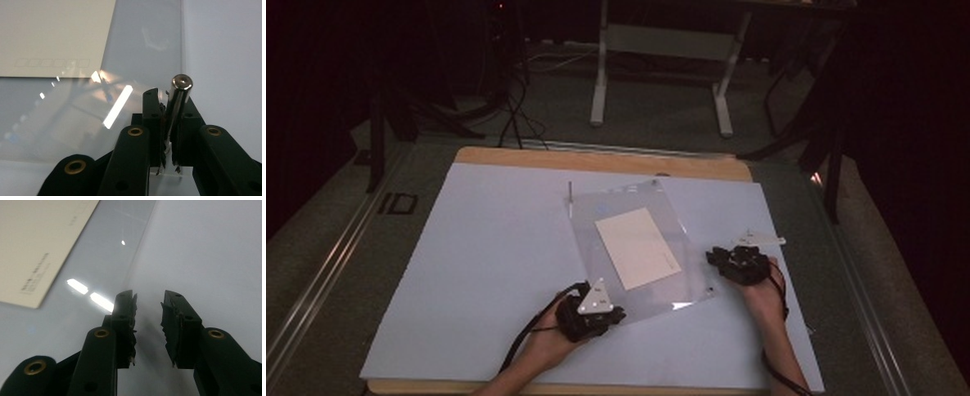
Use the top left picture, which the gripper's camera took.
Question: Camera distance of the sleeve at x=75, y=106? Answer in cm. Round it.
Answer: ~14 cm

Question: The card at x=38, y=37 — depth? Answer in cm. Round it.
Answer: ~18 cm

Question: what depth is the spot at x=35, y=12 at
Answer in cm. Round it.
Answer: ~21 cm

